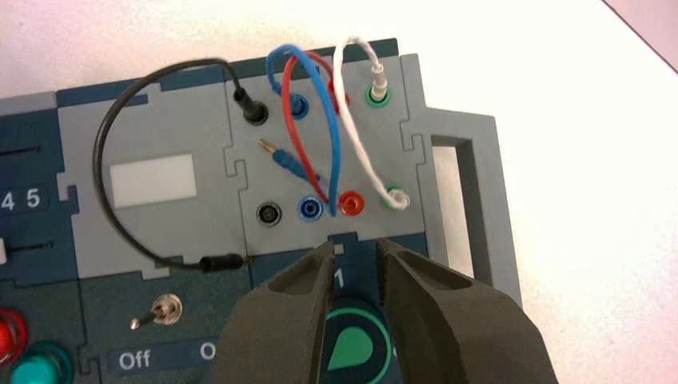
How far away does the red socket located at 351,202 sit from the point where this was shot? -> 185 millimeters.
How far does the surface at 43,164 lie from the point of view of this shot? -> 192 millimeters.
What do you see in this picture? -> A dark gripper is over a grey and dark blue task board with coloured cables, sockets, a toggle switch and a green knob, on a pale surface.
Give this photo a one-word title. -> Wires
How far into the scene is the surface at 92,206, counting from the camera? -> 191 millimeters.
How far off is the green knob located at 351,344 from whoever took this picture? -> 165 millimeters.
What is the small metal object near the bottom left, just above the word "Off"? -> A toggle switch
